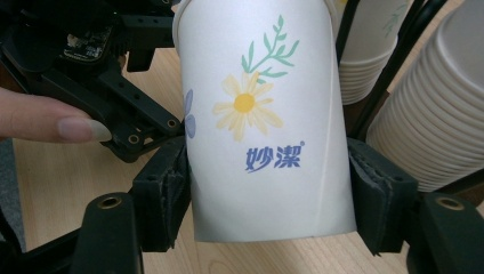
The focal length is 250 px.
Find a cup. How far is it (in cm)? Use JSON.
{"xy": [265, 126], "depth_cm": 7.2}
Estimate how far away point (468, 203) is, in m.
0.061
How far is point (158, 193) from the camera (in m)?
0.066
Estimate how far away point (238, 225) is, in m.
0.072
